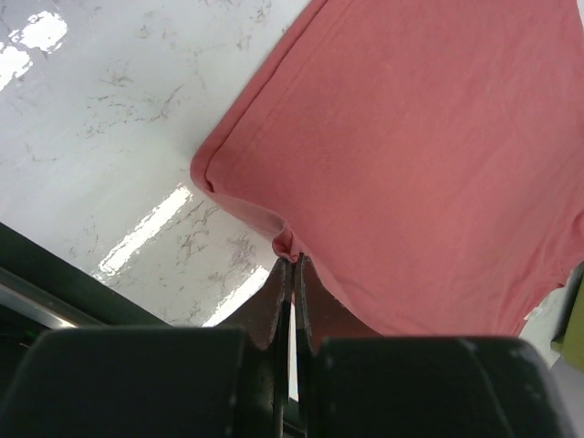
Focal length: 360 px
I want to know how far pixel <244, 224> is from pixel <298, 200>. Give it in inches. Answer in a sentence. They're about 1.9 in apart.
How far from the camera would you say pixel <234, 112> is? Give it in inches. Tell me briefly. Looks like 9.5 in.
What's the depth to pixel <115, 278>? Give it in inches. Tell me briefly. Around 9.4 in.
